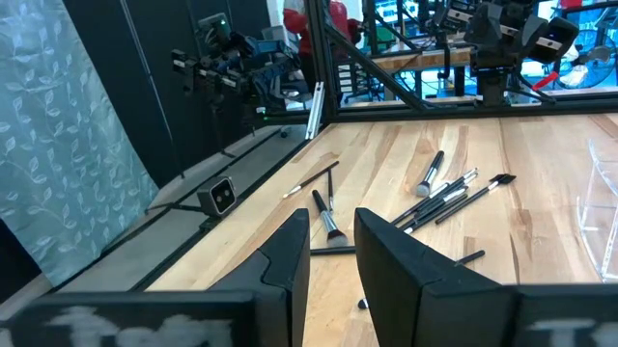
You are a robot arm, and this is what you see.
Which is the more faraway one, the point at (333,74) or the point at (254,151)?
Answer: The point at (254,151)
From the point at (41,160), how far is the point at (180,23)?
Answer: 1.48 m
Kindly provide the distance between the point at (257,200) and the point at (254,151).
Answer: 2.52 m
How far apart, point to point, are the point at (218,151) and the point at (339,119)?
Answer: 2.33 m
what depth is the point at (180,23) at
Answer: 2.47 m
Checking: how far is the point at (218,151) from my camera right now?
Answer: 2.95 m
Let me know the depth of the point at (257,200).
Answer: 0.51 m
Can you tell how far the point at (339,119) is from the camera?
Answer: 0.80 m
